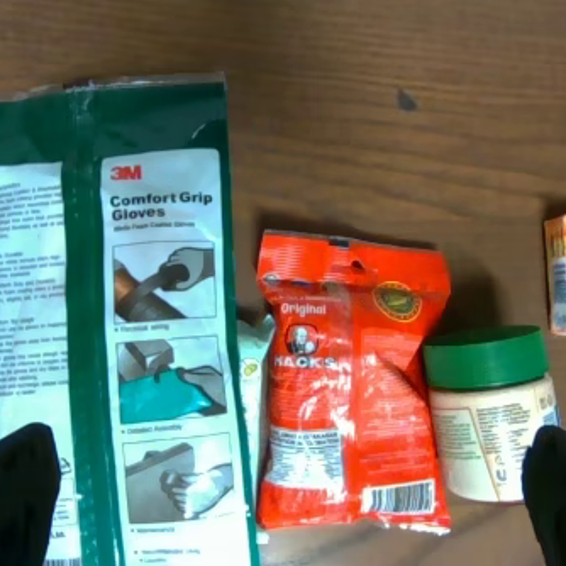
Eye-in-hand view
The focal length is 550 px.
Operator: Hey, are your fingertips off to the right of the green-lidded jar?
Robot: No
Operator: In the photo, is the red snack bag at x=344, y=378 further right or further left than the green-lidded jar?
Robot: Left
